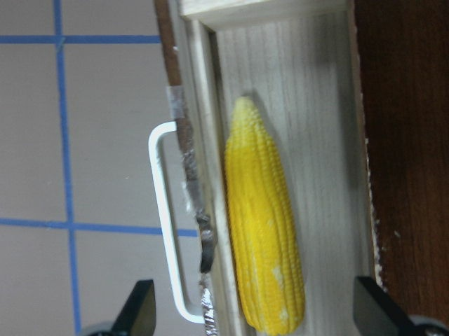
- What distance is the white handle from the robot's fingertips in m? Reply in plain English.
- I'd put it at 0.124 m.
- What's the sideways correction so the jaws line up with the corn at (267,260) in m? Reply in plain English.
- 0.017 m to the right, more or less.
